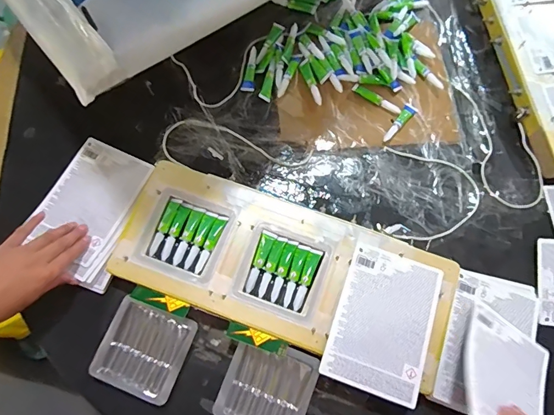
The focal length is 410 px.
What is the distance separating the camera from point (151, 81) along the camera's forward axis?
0.650 metres

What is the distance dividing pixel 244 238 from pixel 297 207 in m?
0.084

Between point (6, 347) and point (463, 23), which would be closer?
point (463, 23)

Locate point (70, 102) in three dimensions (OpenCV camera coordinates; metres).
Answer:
(-0.313, -0.160, 0.616)

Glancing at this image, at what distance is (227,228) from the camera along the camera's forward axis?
53.5cm

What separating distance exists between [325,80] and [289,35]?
10.6 cm

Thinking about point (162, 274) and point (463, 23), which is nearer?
point (162, 274)

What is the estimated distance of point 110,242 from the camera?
0.552 m

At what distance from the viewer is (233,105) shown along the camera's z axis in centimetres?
63.7

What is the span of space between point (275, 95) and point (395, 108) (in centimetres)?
18.5

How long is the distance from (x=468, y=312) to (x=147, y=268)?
413 millimetres

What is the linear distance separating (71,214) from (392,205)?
1.488 ft

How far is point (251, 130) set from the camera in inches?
24.56

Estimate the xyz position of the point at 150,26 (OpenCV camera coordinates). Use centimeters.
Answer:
(-15.2, -21.8, 48.8)

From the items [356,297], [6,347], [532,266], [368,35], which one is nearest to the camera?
[356,297]

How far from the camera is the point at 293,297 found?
51.4cm

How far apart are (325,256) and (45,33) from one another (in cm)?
44.2

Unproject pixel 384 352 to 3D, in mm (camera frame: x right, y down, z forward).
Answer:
(128, 172, 485)

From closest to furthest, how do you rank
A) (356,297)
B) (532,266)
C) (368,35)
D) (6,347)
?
(356,297) → (532,266) → (368,35) → (6,347)

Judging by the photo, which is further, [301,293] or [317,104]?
[317,104]

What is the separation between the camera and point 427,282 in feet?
1.688

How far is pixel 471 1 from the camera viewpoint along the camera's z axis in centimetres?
70.2

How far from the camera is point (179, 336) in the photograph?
516mm
